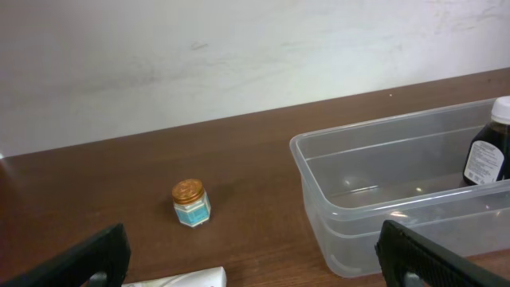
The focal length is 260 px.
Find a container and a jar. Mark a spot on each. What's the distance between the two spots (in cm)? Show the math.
Container: at (381, 166), depth ≈ 33.3 cm
Jar: at (192, 206), depth ≈ 31.5 cm
Gap across the image ≈ 24.4 cm
Depth gap = 33.3 - 31.5 = 1.8 cm
Distance = sqrt(gap across the image^2 + depth gap^2) = sqrt(24.4^2 + 1.8^2) = 24.5 cm
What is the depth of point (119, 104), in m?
0.58
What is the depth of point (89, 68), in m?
0.54
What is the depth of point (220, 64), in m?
0.56
